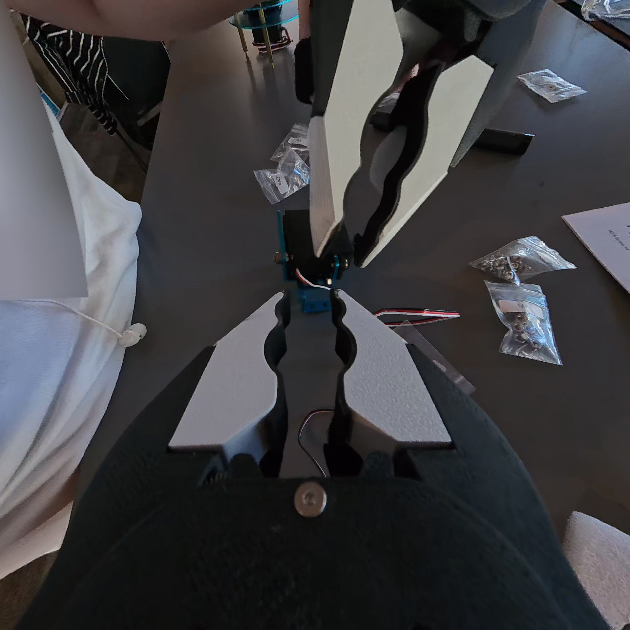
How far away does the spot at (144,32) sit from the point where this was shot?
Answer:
9.4 inches.
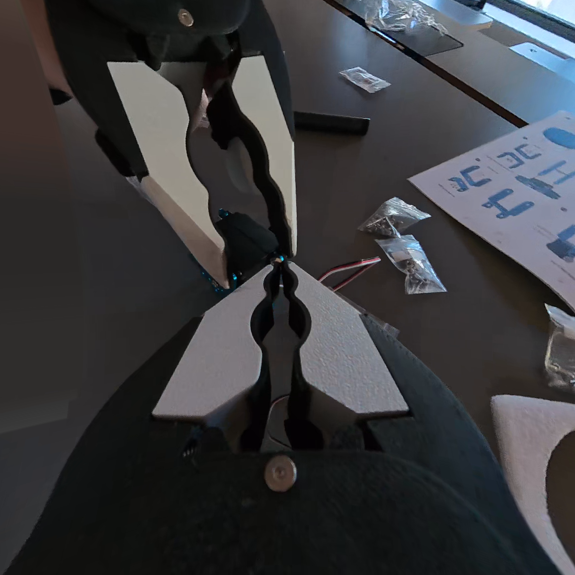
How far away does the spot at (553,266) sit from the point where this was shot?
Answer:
8.8 inches.
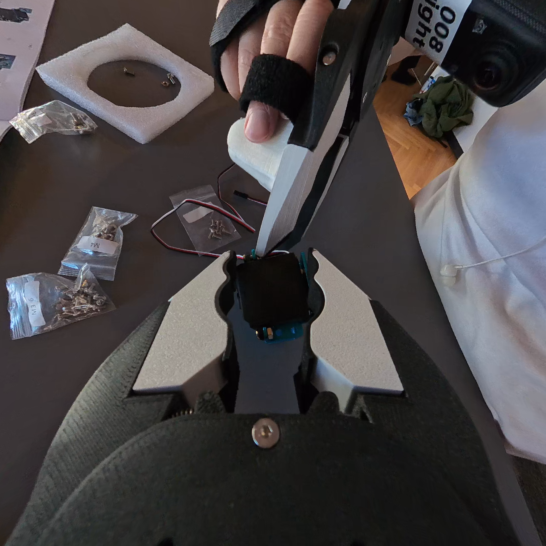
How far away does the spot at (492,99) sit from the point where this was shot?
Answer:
5.1 inches.
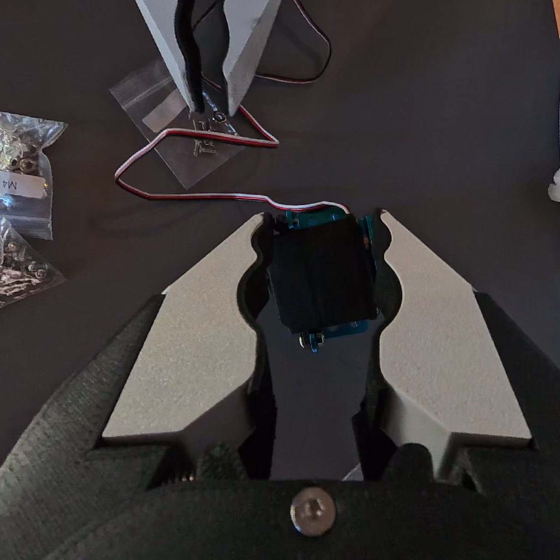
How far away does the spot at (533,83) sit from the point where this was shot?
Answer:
8.0 inches.
